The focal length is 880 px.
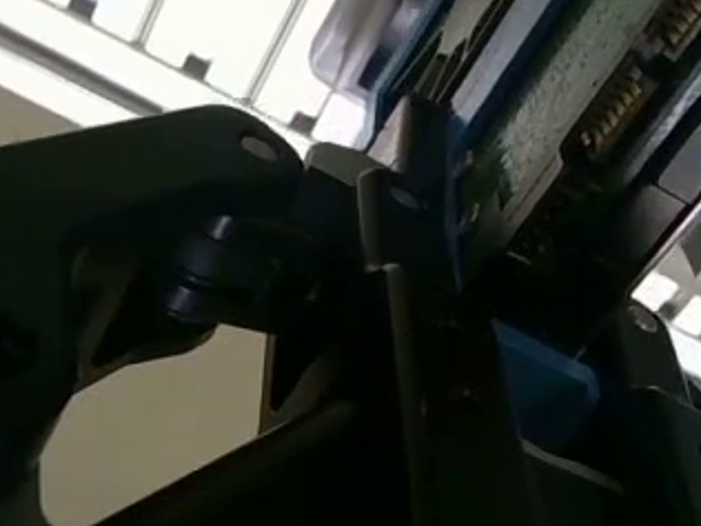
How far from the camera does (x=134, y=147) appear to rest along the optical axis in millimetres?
102

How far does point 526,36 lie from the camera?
0.451 feet

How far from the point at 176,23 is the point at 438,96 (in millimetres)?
151

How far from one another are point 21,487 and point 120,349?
0.095 ft

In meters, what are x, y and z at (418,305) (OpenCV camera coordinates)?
(0.008, 0.005, 0.097)

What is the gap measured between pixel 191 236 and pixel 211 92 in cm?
21.1

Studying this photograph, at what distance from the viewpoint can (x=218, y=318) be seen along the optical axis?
10.8 cm

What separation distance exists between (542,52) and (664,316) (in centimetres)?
22.6

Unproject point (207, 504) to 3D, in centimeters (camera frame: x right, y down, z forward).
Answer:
(-1.2, 2.0, 7.4)

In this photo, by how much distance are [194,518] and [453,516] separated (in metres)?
0.02

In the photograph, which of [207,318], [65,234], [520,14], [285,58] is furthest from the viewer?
[285,58]

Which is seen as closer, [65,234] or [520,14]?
[65,234]

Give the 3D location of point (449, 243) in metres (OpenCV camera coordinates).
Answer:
(0.013, -0.003, 0.115)

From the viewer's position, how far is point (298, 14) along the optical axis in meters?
0.29

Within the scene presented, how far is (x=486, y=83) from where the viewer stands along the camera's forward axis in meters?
0.15

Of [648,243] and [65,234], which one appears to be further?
[648,243]

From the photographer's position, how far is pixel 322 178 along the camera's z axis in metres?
0.12

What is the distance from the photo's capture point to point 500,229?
0.408 ft

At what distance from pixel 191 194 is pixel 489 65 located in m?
0.07

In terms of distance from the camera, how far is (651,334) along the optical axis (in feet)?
0.41

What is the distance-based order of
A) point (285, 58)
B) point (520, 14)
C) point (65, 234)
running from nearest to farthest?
point (65, 234) → point (520, 14) → point (285, 58)

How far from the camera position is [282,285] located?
0.365 feet
